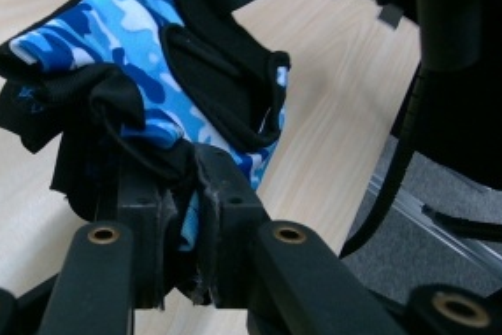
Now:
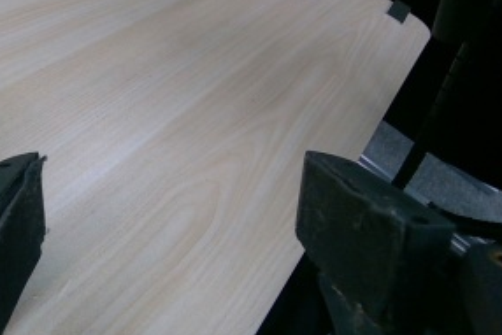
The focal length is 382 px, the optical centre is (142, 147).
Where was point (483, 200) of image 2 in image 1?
[477, 199]
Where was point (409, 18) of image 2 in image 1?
[402, 23]
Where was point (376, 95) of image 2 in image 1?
[374, 118]
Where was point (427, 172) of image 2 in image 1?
[419, 173]
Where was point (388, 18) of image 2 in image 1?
[380, 24]
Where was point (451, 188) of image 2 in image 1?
[445, 188]
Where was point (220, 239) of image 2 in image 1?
out of view
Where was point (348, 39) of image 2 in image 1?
[337, 51]
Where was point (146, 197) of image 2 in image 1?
hidden
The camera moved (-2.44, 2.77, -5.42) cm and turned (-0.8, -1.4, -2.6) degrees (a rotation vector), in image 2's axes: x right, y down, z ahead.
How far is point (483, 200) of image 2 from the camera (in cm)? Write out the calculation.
Same point in image 1: (477, 199)
Lens distortion: small
Without the rotation = (477, 199) rotated by (0.8, 1.4, 2.6) degrees = (490, 210)
Shift in y = 210 - 200 = 10 px
Pixels from centre = 210 - 147 = 63 px
Depth = (focal length × move down - pixels from centre × move ahead) / shift = (382 × 2.77 - 63 × (-5.42)) / 10 = (1058.14 - (-341.46)) / 10 = 1399.6 / 10 = 140.0 cm
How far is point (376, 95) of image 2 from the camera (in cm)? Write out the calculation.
Same point in image 1: (374, 118)
Lens distortion: small
Without the rotation = (374, 118) rotated by (0.8, 1.4, 2.6) degrees = (388, 123)
Shift in y = 123 - 95 = 28 px
Pixels from centre = 123 - 147 = -24 px
Depth = (focal length × move down - pixels from centre × move ahead) / shift = (382 × 2.77 - (-24) × (-5.42)) / 28 = (1058.14 - 130.08) / 28 = 928.06 / 28 = 33.1 cm
